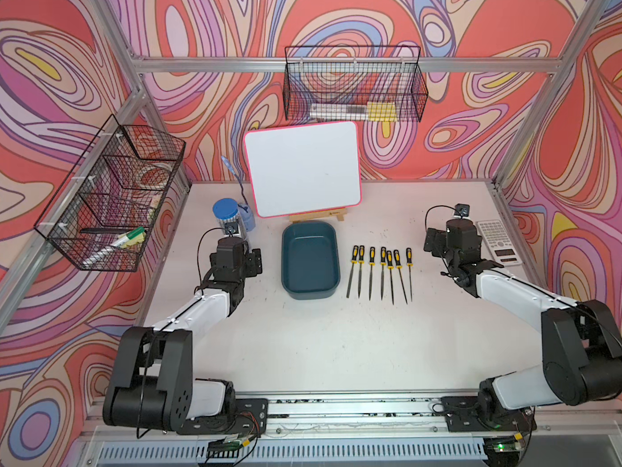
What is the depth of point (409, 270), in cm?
98.7
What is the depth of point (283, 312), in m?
0.921
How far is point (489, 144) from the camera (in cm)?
114.9
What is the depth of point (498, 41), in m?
0.893
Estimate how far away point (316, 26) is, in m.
0.862
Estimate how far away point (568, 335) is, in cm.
44.8
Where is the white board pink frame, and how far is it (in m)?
(308, 168), 1.045 m
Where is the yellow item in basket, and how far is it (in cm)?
(384, 109), 92.4 cm
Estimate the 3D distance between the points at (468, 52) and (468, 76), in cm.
7.6
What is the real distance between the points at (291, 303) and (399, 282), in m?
0.322
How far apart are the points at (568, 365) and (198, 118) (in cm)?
109.1
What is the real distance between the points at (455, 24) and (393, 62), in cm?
17.9
